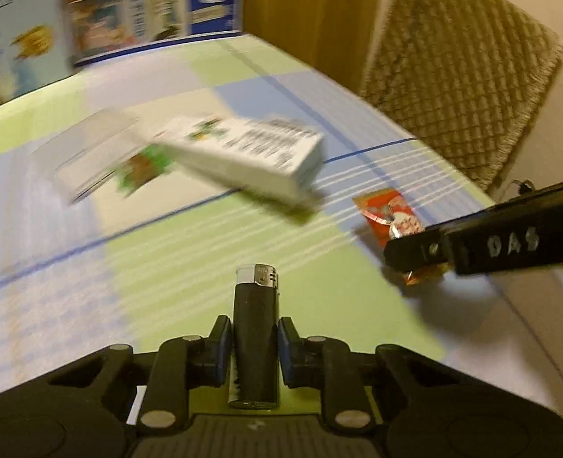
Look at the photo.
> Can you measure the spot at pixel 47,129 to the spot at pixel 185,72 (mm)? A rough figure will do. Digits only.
187
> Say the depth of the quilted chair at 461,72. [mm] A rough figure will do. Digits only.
585
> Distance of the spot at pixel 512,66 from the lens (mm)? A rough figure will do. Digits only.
481
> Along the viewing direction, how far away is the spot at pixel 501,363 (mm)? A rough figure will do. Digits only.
166
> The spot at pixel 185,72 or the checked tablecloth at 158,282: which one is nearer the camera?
checked tablecloth at 158,282
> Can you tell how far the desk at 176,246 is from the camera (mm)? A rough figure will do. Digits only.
201
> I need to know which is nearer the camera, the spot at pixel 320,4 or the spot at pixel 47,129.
spot at pixel 47,129
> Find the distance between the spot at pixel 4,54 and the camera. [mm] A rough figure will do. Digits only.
273
